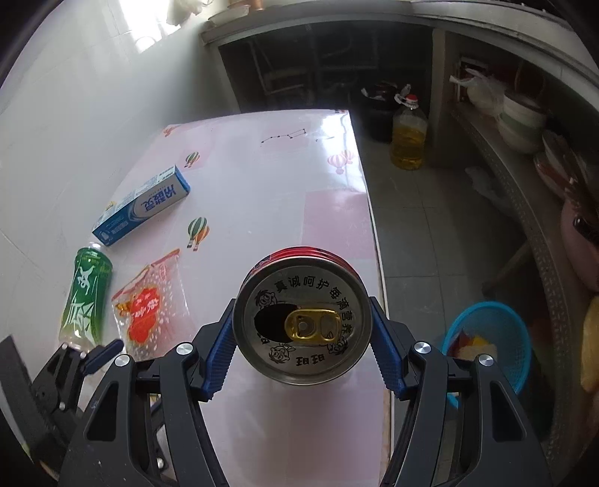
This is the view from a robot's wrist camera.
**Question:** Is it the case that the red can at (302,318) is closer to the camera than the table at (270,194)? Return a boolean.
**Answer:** true

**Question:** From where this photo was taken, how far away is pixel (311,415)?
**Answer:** The depth is 154 millimetres.

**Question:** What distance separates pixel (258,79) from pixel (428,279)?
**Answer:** Just about 1361 millimetres.

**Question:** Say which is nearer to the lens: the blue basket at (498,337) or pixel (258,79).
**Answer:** The blue basket at (498,337) is nearer.

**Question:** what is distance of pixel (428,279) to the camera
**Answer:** Pixel (428,279) sits about 628 millimetres away.

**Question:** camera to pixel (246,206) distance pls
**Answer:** The camera is 274 millimetres from pixel (246,206).

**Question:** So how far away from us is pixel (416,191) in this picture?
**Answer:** It's roughly 816 millimetres from the lens.

